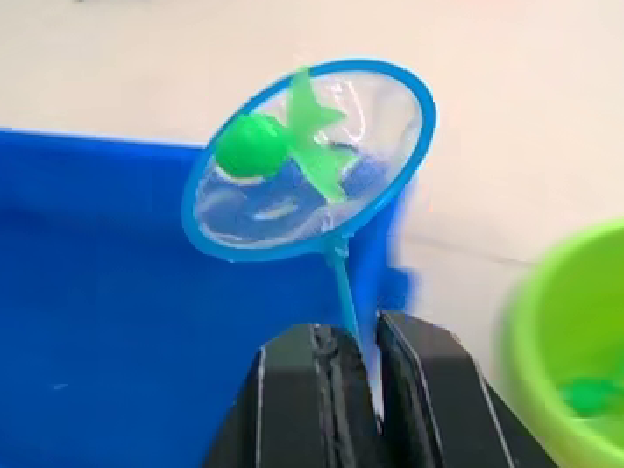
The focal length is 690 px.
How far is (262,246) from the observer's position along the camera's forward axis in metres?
0.18

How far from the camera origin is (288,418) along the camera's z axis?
65 millimetres

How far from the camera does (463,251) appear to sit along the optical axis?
1.201ft

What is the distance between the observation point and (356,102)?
0.22 m

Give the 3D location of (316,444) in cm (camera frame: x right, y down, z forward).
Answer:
(0.0, 2.0, 6.2)

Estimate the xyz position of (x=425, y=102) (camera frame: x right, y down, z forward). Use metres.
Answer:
(0.033, -0.038, 0.200)

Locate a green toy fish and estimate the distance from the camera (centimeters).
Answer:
[279,146], 20.5 centimeters

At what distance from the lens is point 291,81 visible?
200mm

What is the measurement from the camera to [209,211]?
19.1cm

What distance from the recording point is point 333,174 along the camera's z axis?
19.5 centimetres

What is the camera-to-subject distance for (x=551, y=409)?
0.21 m
